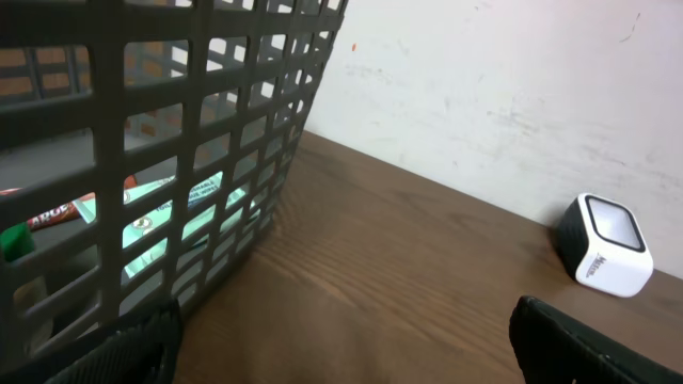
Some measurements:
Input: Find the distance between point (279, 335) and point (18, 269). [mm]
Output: about 206 mm
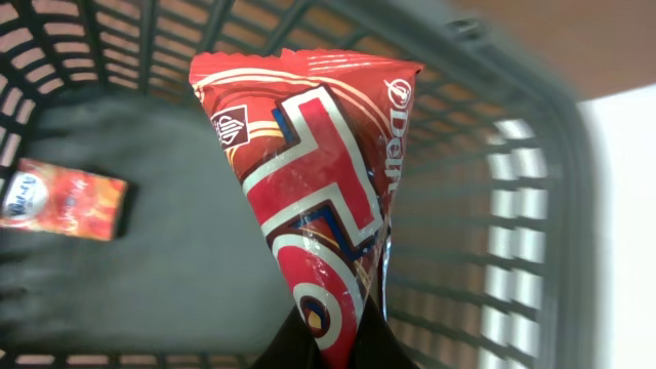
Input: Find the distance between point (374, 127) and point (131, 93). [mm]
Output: about 314 mm
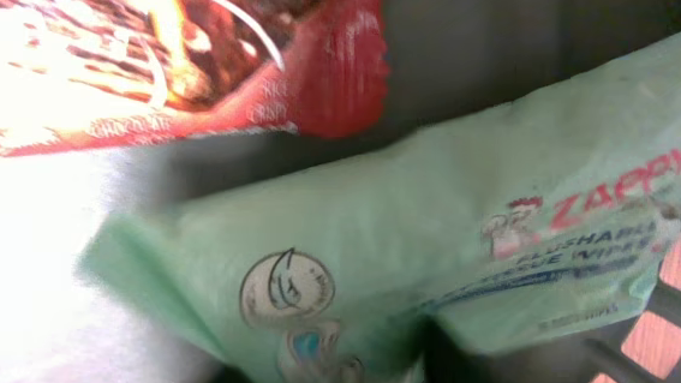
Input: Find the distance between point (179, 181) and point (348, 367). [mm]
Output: about 52 mm
